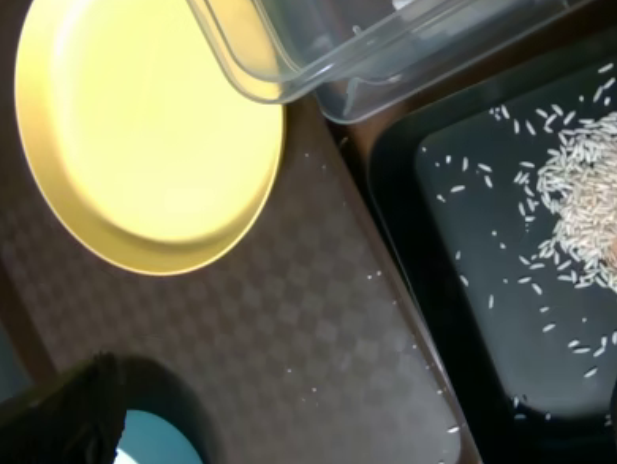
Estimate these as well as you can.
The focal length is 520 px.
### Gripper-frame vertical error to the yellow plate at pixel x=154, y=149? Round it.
Down by 2 centimeters.

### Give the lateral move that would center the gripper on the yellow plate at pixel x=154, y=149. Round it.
Left by 13 centimeters.

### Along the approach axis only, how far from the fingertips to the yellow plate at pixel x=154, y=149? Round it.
22 centimeters.

